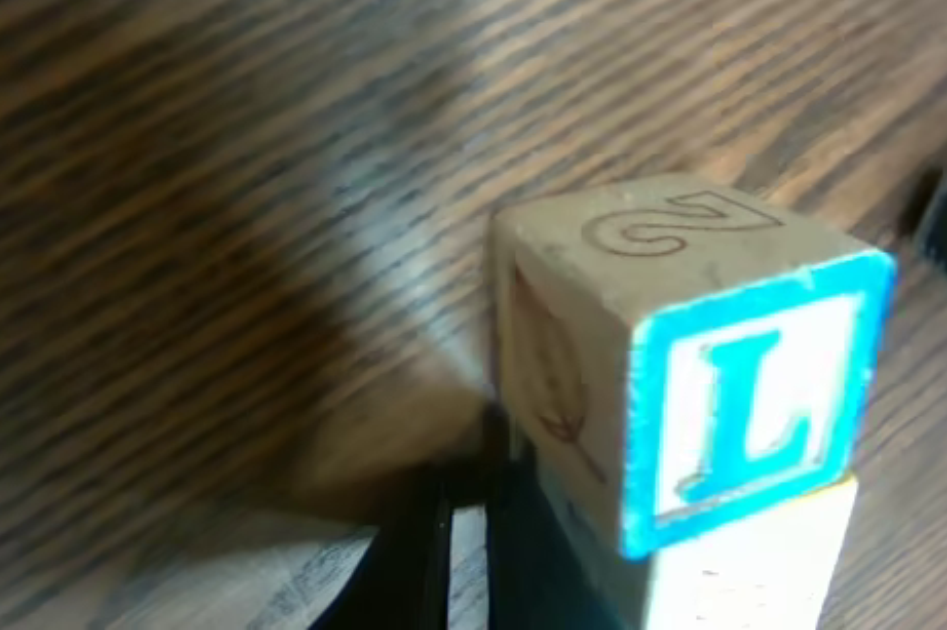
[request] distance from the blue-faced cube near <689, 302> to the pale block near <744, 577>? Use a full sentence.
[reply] The distance of the blue-faced cube near <689, 302> from the pale block near <744, 577> is about 1.6 inches.
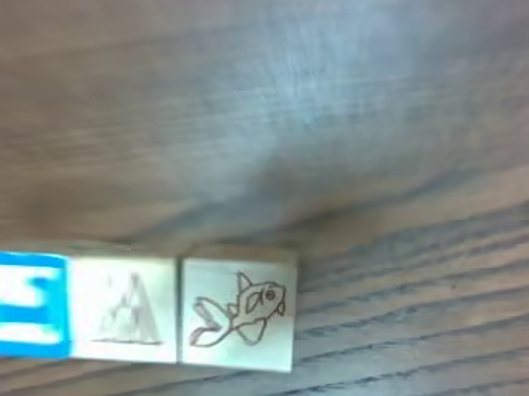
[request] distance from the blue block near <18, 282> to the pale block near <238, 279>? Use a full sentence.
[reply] The distance of the blue block near <18, 282> from the pale block near <238, 279> is about 2.4 inches.
